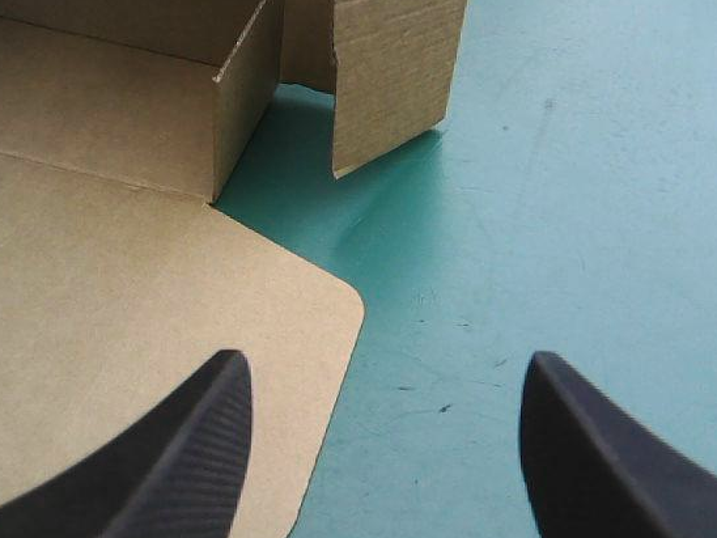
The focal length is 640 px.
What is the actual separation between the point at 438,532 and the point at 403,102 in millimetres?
199

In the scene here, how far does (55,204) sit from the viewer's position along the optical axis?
333 millimetres

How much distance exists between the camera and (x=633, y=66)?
415 mm

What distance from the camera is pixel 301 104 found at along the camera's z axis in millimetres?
386

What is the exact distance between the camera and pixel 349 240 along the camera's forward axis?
0.324m

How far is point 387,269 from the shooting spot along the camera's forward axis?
12.39 inches

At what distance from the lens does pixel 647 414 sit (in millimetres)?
274

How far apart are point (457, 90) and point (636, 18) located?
0.159m

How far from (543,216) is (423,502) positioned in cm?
16.1

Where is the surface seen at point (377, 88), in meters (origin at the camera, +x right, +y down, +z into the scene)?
(0.009, -0.086, 0.301)

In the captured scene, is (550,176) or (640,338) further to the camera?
(550,176)

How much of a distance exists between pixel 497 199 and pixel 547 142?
0.057 metres

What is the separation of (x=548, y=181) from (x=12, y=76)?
321 millimetres

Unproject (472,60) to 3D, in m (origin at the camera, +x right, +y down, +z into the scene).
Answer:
(0.075, -0.137, 0.415)

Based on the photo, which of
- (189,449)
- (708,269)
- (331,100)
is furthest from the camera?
(331,100)

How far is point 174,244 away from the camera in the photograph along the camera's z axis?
320 mm

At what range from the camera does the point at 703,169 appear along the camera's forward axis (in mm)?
360

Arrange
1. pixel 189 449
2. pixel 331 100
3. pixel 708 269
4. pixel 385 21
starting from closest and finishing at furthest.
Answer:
1. pixel 189 449
2. pixel 385 21
3. pixel 708 269
4. pixel 331 100

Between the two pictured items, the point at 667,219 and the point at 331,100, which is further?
the point at 331,100

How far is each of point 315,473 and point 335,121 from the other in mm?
151

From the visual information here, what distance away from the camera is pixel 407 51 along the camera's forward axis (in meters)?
0.300

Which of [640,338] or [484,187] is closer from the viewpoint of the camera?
[640,338]

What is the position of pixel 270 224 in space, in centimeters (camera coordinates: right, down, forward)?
(-4.5, -2.3, 33.0)
